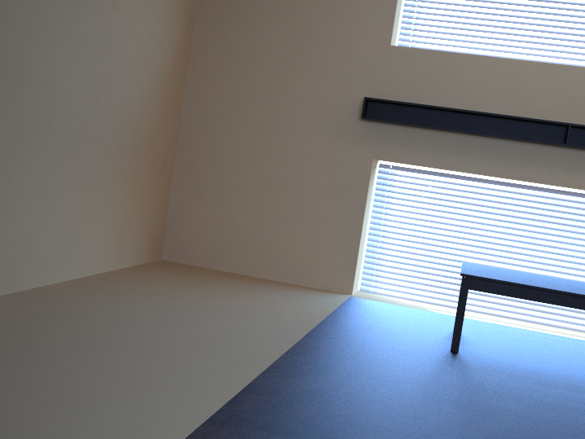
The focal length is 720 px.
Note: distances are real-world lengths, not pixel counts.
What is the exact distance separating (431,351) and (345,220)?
223 cm

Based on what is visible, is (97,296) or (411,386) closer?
(411,386)

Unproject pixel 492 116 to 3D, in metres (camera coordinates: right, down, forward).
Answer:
(1.92, -0.98, 6.85)

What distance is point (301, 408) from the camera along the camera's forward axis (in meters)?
3.71

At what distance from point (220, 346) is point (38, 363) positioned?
1202mm

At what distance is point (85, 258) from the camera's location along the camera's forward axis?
625cm

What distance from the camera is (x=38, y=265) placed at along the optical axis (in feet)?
18.4

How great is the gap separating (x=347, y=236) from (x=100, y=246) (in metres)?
2.41

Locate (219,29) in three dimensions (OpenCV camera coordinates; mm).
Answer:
(-762, -1989, 7558)

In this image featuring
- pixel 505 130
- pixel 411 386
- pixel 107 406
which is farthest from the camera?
pixel 505 130

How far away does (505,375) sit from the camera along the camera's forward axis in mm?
4960

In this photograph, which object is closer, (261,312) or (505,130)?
(261,312)

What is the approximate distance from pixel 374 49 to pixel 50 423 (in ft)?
16.9

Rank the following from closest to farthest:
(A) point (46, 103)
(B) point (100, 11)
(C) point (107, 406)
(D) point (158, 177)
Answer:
(C) point (107, 406) < (A) point (46, 103) < (B) point (100, 11) < (D) point (158, 177)

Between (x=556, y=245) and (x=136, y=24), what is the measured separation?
4547 mm

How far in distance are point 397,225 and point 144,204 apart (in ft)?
8.50

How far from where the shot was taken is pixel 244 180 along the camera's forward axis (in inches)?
297

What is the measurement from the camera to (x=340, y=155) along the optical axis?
7294 mm

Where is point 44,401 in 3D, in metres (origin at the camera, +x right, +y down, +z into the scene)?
(-1.12, 0.82, 3.33)

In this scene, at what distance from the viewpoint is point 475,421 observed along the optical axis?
389 cm

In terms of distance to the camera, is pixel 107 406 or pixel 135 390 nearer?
pixel 107 406

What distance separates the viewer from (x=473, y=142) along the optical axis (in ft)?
22.9

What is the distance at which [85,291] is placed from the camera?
224 inches
